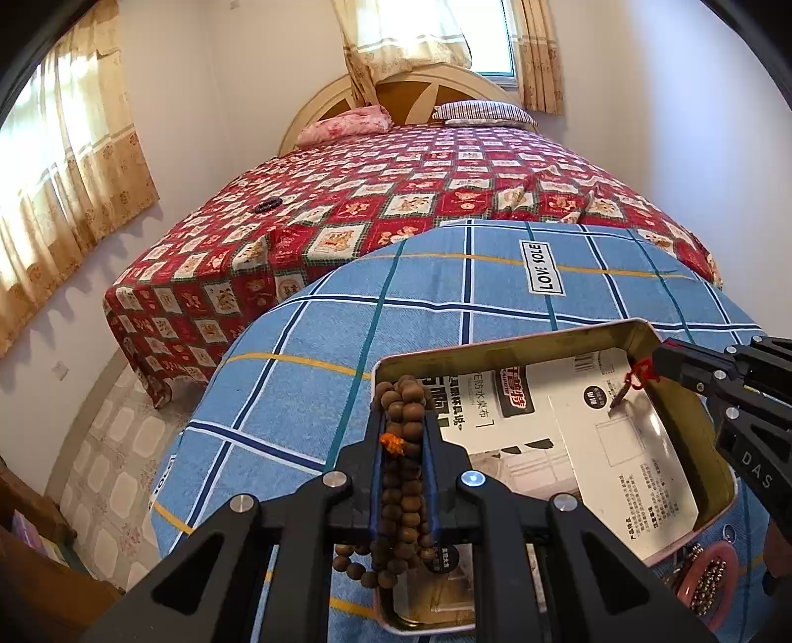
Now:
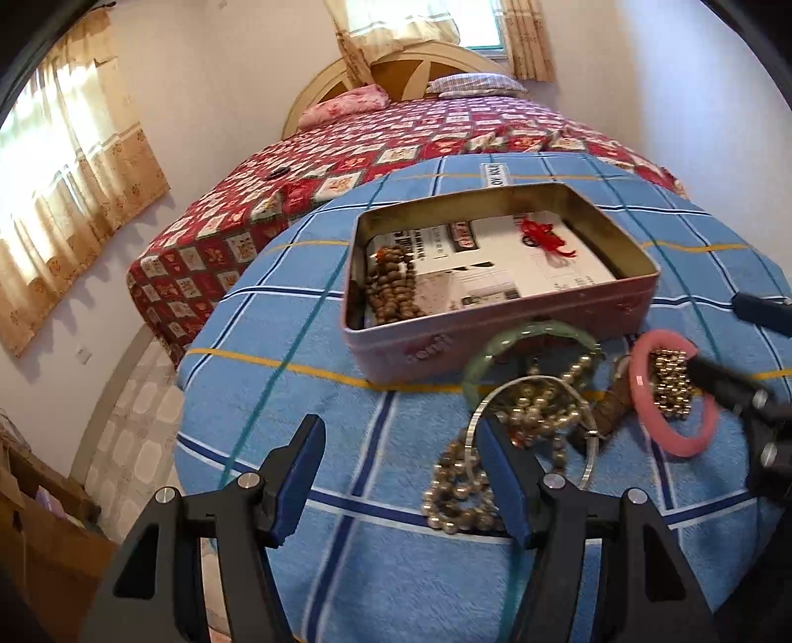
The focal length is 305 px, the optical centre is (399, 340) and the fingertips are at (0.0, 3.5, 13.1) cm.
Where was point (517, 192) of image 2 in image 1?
[590, 334]
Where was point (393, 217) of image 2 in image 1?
[428, 360]
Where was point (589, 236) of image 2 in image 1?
[659, 391]
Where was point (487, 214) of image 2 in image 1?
[546, 357]
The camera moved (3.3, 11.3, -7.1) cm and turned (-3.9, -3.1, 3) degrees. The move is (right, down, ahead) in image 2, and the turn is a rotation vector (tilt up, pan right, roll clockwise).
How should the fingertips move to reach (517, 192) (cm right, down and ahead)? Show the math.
Same point in image 1: (590, 334)
Lens distortion: too large to triangulate
Depth by eye ≈ 24.4 cm
Right of the camera ≈ 11.0 cm
Down from the camera ≈ -13.8 cm
From the fingertips = (right, down, depth) - fingertips = (11.0, -13.8, 24.4) - (0.0, 3.5, 13.1) = (11.0, -17.3, 11.3) cm
Is that point where the fingertips would close? no
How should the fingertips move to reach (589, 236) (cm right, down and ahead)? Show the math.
Same point in image 1: (659, 391)
Lens distortion: too large to triangulate
Depth by eye ≈ 21.9 cm
Right of the camera ≈ 16.8 cm
Down from the camera ≈ -9.2 cm
From the fingertips = (right, down, depth) - fingertips = (16.8, -9.2, 21.9) - (0.0, 3.5, 13.1) = (16.8, -12.7, 8.8) cm
Is that point where the fingertips would close? no
